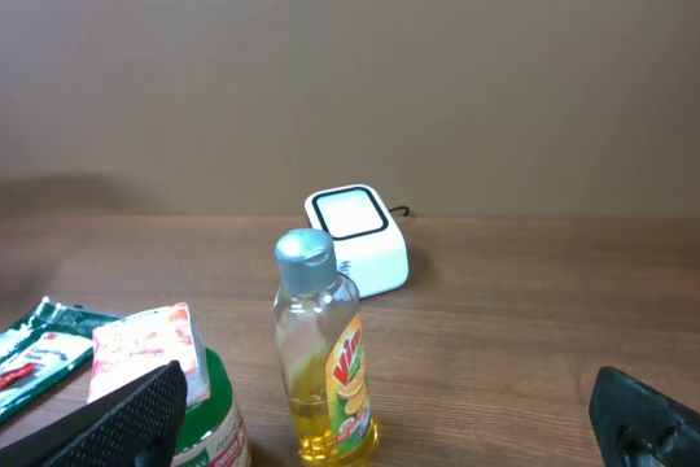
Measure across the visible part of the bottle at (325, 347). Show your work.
True size ~ 4.8 cm
Endpoints: (278, 354), (363, 342)
Size in the image = sqrt((363 - 278)**2 + (354 - 342)**2) = 86 px
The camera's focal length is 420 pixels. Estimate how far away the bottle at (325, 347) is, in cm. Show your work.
Depth = focal length * true size / size in the image = 420 * 4.8 / 86 = 23.4 cm
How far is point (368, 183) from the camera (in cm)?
63.1
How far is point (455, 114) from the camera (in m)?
0.560
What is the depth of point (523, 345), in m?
0.373
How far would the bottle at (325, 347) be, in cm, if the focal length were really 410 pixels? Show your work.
Depth = focal length * true size / size in the image = 410 * 4.8 / 86 = 22.9 cm
